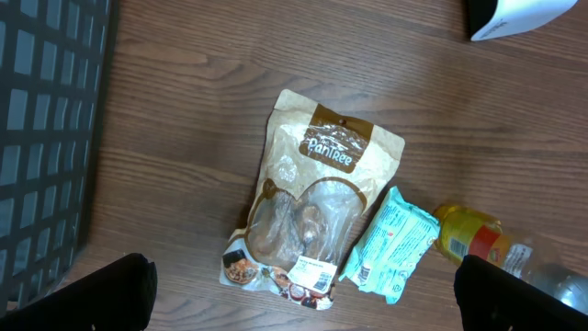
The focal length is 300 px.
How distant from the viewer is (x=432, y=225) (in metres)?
0.331

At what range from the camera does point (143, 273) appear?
0.294ft

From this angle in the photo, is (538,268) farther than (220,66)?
No

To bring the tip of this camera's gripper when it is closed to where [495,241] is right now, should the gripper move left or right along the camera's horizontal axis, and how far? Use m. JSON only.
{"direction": "right", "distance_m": 0.185}

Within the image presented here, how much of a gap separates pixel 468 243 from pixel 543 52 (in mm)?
254

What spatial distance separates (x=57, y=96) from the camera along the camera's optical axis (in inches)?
8.84

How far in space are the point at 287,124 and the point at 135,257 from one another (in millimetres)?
249

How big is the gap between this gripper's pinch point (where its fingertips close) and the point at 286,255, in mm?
231

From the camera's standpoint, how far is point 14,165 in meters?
0.193

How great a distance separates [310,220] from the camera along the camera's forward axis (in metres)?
0.330

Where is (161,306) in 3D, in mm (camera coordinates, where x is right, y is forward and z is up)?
(-163, 357, -169)

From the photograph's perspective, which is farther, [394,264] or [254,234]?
[394,264]

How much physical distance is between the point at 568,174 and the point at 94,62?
55.1 cm

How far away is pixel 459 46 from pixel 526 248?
0.234 metres

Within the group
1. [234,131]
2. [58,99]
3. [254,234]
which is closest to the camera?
[58,99]

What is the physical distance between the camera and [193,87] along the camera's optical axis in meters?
0.332

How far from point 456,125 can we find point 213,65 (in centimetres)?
29.3

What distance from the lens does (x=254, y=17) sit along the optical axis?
32.9 cm

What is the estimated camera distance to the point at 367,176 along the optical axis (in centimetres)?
34.2

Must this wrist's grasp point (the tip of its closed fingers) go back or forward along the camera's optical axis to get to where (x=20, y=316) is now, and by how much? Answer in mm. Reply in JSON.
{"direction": "back", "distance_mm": 38}

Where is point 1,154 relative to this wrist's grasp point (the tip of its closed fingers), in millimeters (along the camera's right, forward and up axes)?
(-180, 86, 41)

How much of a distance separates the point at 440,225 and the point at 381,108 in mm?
154

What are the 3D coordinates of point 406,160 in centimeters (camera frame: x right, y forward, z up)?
(13.3, 35.9, 0.7)

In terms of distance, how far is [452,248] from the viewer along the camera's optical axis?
12.83 inches

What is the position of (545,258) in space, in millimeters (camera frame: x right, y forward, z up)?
(200, 237, -74)

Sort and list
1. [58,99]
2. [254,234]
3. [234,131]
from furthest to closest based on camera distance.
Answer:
[234,131] → [254,234] → [58,99]
